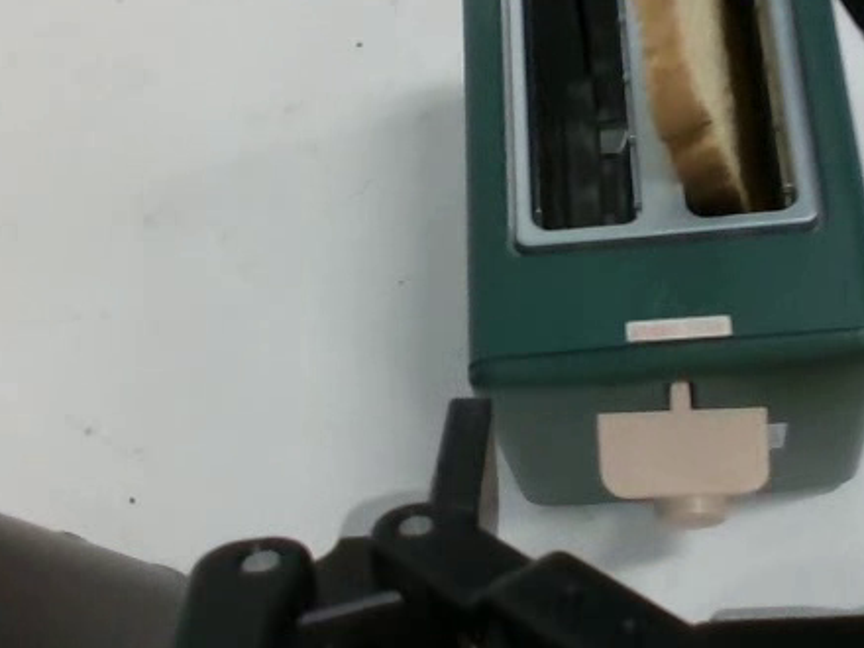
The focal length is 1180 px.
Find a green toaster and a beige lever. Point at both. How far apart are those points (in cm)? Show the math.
Green toaster: pixel (680, 279), depth ≈ 35.2 cm
Beige lever: pixel (684, 454), depth ≈ 34.6 cm
Offset in the image plane ≈ 5.1 cm
Depth offset = 35.2 − 34.6 = 0.6 cm
Total distance = √(offset in the image plane² + depth offset²) = √(5.1² + 0.6²) = 5.1 cm
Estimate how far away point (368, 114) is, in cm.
58.8
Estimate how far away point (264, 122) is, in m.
0.59
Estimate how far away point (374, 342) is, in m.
0.53
